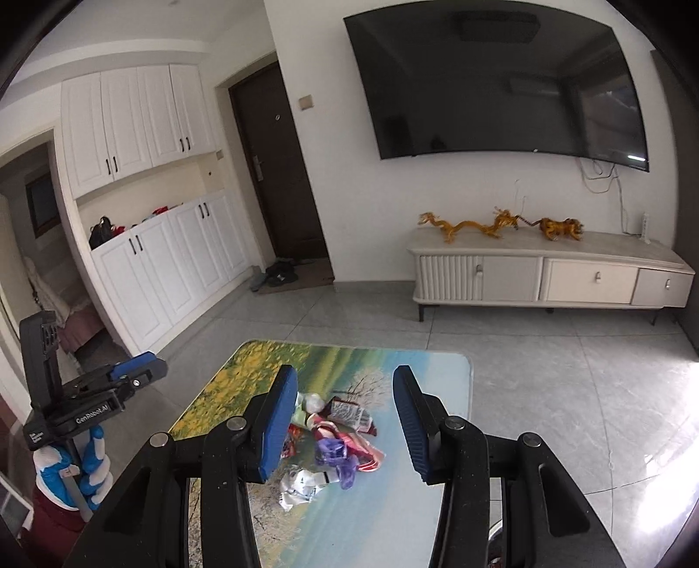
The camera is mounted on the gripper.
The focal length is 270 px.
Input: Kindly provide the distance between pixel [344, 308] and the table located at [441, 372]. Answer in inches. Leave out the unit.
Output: 48.6
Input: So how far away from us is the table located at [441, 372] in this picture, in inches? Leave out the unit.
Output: 18.6
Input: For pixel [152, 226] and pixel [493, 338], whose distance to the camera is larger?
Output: pixel [152, 226]
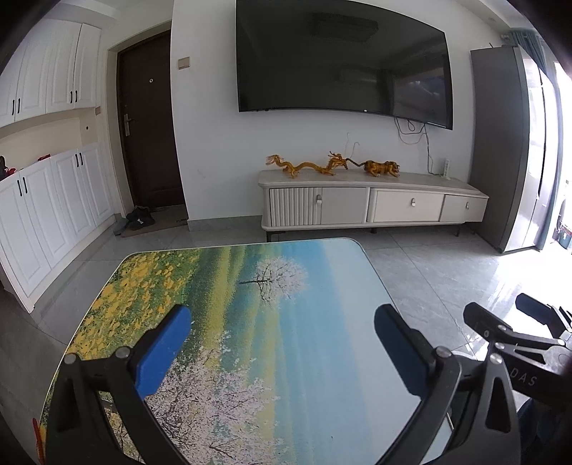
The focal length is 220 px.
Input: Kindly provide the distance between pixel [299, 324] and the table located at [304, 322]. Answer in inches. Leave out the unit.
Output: 0.4
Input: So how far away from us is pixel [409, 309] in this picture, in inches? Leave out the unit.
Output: 33.7
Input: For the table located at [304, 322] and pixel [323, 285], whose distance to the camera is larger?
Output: pixel [323, 285]
